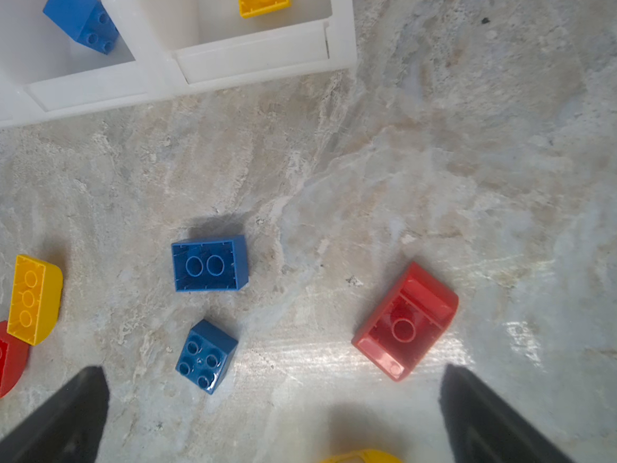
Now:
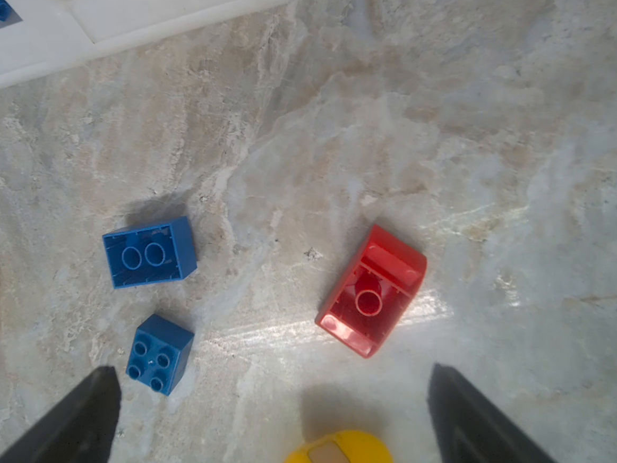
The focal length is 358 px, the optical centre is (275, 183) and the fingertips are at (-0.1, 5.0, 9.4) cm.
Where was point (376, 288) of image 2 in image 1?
[410, 318]
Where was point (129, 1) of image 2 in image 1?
[225, 55]
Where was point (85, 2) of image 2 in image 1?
[188, 52]
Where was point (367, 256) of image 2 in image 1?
[405, 288]
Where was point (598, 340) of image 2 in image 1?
[616, 391]
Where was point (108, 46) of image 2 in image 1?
[198, 87]
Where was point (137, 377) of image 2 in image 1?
[186, 374]
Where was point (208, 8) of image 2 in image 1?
[288, 66]
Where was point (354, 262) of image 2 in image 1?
[392, 292]
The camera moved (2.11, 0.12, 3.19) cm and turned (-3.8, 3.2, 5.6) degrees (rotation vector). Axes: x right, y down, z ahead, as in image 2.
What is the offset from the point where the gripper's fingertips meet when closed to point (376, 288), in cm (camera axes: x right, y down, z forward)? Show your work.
In image 1: (410, 318)
Lens distortion: small
With the camera's turn undone = (410, 318) rotated by (3.8, -3.2, -5.6) degrees = (396, 277)
Disparity in x = 396 - 376 = 20 px
Pixels from centre = 396 - 275 = 121 px
Depth = (focal length × move right - pixels from centre × move ahead) / disparity = (358 × 2.11 - 121 × 3.19) / 20 = (755.38 - 385.99) / 20 = 369.39 / 20 = 18.5 cm
Right of the camera ≈ 5.2 cm
Down from the camera ≈ 5.1 cm
Offset = (right, down, depth) - fingertips = (5.2, 5.1, 18.5) - (-0.1, 5.0, 9.4) = (5.3, 0.1, 9.1) cm
Would closing now pinch that exact spot? no
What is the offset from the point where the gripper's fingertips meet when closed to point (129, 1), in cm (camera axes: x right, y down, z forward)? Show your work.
In image 1: (225, 55)
Lens distortion: small
With the camera's turn undone = (225, 55) rotated by (3.8, -3.2, -5.6) degrees = (189, 33)
Disparity in x = 189 - 129 = 60 px
Pixels from centre = 189 - 275 = -86 px
Depth = (focal length × move right - pixels from centre × move ahead) / disparity = (358 × 2.11 - (-86) × 3.19) / 60 = (755.38 - (-274.34)) / 60 = 1029.72 / 60 = 17.2 cm
Right of the camera ≈ -7.0 cm
Down from the camera ≈ -8.2 cm
Offset = (right, down, depth) - fingertips = (-7.0, -8.2, 17.2) - (-0.1, 5.0, 9.4) = (-6.9, -13.2, 7.8) cm
Would closing now pinch that exact spot? no
